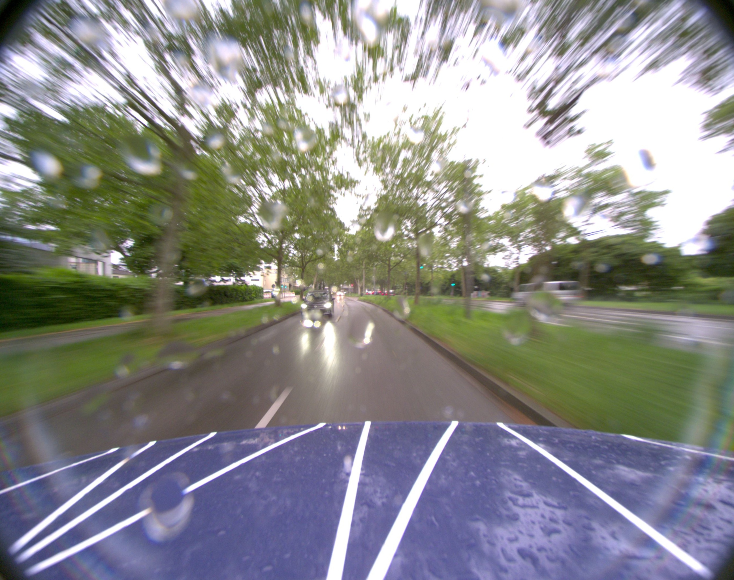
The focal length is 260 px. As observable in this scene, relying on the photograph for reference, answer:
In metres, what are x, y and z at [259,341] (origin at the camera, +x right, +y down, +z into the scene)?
(-3.73, 1.67, 8.83)

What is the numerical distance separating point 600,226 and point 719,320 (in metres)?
12.3

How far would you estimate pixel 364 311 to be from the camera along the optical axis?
1875 cm

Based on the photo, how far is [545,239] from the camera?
5.94m

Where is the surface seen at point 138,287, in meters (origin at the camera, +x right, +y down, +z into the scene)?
(-16.04, -0.39, 17.98)

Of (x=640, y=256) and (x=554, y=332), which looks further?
(x=640, y=256)

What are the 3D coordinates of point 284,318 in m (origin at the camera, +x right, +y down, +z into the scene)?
(-4.72, 1.45, 14.41)

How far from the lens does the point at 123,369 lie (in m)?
5.03

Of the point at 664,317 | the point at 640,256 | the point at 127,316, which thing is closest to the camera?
the point at 664,317

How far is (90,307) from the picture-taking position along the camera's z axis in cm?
1457

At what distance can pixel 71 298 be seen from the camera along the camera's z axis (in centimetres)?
1373

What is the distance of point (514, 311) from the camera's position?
11.0 meters

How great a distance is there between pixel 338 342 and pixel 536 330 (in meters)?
5.47

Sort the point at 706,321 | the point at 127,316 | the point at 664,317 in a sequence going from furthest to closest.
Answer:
the point at 127,316 > the point at 664,317 > the point at 706,321

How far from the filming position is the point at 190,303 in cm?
2348

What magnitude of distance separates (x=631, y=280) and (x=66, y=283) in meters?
41.4

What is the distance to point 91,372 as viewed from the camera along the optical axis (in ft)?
15.8

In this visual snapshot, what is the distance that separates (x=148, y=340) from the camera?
736 cm

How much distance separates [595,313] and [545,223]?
12.1 m

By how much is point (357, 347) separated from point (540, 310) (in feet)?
15.3

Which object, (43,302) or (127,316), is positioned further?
(127,316)

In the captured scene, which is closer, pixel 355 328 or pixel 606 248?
pixel 355 328

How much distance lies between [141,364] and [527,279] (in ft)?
140
